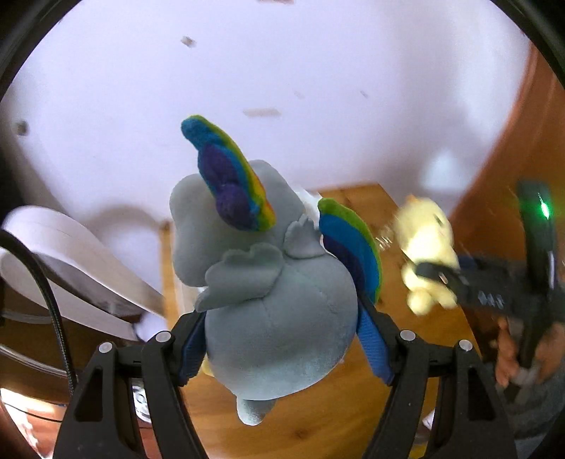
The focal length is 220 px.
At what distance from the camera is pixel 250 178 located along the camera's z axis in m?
0.079

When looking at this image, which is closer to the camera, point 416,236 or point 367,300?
point 367,300

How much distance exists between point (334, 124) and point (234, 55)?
27.8cm

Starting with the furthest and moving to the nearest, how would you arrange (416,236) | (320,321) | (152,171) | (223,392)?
(152,171) > (223,392) > (416,236) > (320,321)

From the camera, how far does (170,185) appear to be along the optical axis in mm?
440

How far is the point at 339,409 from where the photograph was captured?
0.875 ft

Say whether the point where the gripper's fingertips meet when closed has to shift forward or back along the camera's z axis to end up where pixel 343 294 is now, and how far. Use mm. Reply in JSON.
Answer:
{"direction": "back", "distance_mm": 41}

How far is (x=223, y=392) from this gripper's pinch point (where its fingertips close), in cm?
28.0

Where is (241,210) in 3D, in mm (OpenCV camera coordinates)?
(-16, -10, 81)

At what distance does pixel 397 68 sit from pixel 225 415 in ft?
2.602

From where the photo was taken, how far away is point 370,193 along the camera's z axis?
599 millimetres

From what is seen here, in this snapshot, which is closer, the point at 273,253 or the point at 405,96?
the point at 273,253

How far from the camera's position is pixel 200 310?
83 millimetres

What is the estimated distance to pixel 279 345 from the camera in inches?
3.08

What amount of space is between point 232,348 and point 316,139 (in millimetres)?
492

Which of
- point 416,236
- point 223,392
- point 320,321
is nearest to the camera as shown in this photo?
point 320,321

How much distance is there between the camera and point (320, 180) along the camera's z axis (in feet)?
1.924

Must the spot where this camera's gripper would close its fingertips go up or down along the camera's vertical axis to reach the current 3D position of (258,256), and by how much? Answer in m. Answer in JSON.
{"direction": "up", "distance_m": 0.027}

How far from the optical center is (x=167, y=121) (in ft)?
1.102

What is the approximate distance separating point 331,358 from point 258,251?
0.188ft

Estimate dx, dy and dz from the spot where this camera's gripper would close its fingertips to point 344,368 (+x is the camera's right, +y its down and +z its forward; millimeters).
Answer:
(106, 194, 183)

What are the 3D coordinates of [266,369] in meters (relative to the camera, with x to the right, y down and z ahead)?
(-0.007, 0.056, 0.078)

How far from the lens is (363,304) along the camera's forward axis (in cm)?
9.7

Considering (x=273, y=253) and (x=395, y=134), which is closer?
(x=273, y=253)

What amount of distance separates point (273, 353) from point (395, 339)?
50mm

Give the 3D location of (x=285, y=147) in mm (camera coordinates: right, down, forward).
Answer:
(5, -206, 476)

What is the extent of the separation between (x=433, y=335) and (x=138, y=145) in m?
0.741
